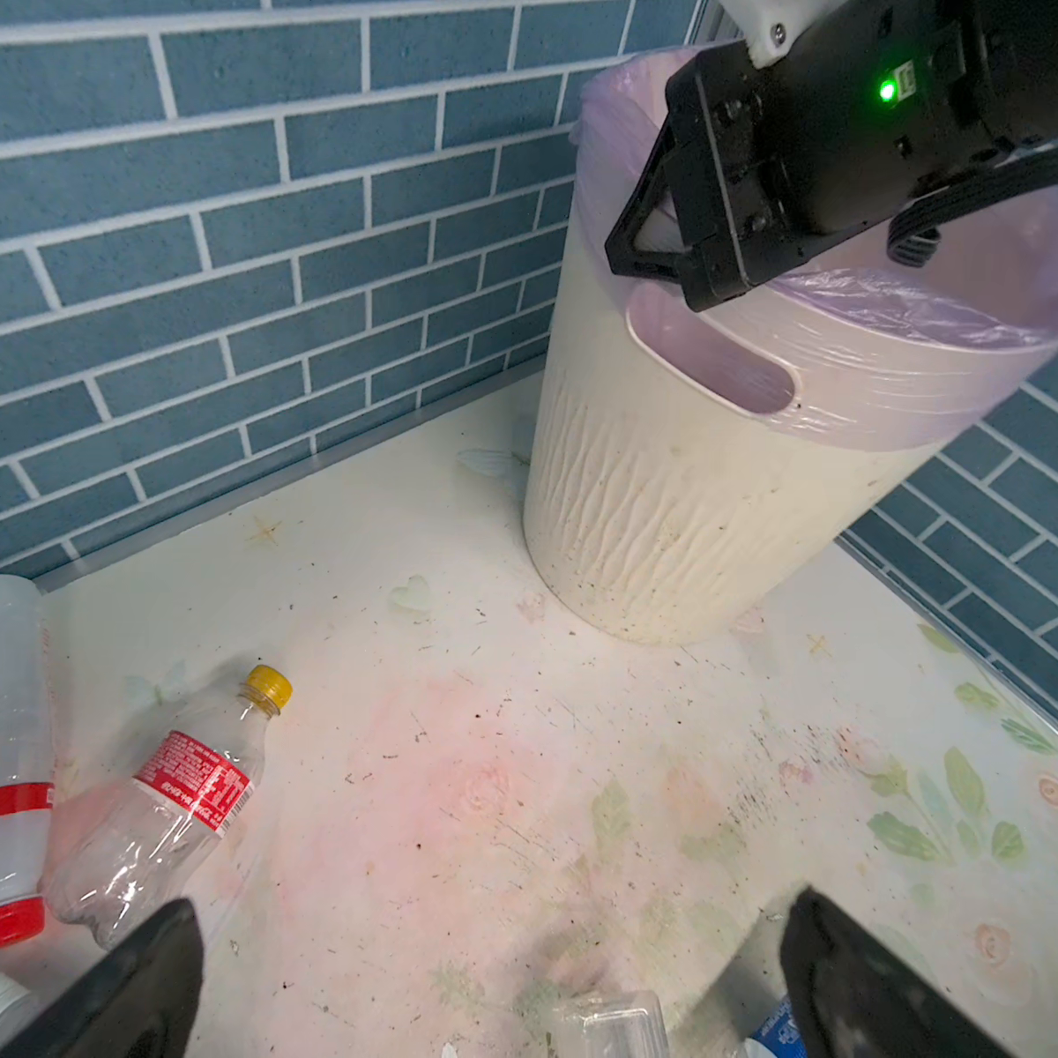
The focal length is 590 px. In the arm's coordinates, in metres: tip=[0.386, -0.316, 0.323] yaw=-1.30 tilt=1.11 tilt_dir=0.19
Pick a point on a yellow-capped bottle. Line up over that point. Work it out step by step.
Yellow-capped bottle: at (177, 805)
Spot straight below the gripper: (403, 995)
Gap right in the picture ~ -0.133 m
Gap up in the picture ~ 0.078 m
Picture right, in the arm's axes = (cos(yaw), sin(yaw)) = (cos(-1.30), sin(-1.30)) = (0.267, -0.964)
Picture up, in the arm's axes = (-sin(yaw), cos(yaw)) = (0.964, 0.267)
Move = gap right * picture right + gap up * picture up = -0.133 * (0.267, -0.964) + 0.078 * (0.964, 0.267) = (0.040, 0.149) m
Goal = tip + move = (0.386, -0.316) + (0.040, 0.149) = (0.426, -0.167) m
Length of the move = sqrt(0.040**2 + 0.149**2) = 0.154 m
Already lined up (within 0.02 m)? 0.154 >= 0.02, so no
